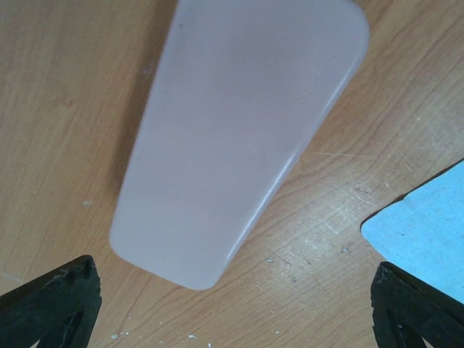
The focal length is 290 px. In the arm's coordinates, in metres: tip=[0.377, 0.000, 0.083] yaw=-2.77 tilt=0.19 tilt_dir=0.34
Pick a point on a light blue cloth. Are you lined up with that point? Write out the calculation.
Light blue cloth: pixel (417, 232)
Spot straight below the gripper: (253, 201)
Offset right in the picture ≈ 0.090 m
Offset up in the picture ≈ -0.031 m
Picture right, in the arm's axes = (cos(yaw), sin(yaw)) = (cos(-2.77), sin(-2.77)) = (-0.932, -0.363)
Picture up, in the arm's axes = (-sin(yaw), cos(yaw)) = (0.363, -0.932)
Move = offset right × picture right + offset up × picture up = 0.090 × (-0.932, -0.363) + (-0.031) × (0.363, -0.932) = (-0.095, -0.004) m
New position = tip + move = (0.377, 0.000) + (-0.095, -0.004) = (0.282, -0.004) m
Distance to move = √((-0.095)² + (-0.004)²) = 0.095 m
Lined up (within 0.02 m)? 0.095 ≥ 0.02, so no
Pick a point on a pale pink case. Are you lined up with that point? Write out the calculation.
Pale pink case: pixel (254, 72)
Spot straight below the gripper: (253, 201)
Offset right in the picture ≈ 0.000 m
Offset up in the picture ≈ 0.057 m
Picture right, in the arm's axes = (cos(yaw), sin(yaw)) = (cos(-2.77), sin(-2.77)) = (-0.932, -0.363)
Picture up, in the arm's axes = (-sin(yaw), cos(yaw)) = (0.363, -0.932)
Move = offset right × picture right + offset up × picture up = 0.000 × (-0.932, -0.363) + 0.057 × (0.363, -0.932) = (0.021, -0.053) m
New position = tip + move = (0.377, 0.000) + (0.021, -0.053) = (0.398, -0.053) m
Distance to move = √(0.021² + (-0.053)²) = 0.057 m
Lined up (within 0.02 m)? 0.057 ≥ 0.02, so no
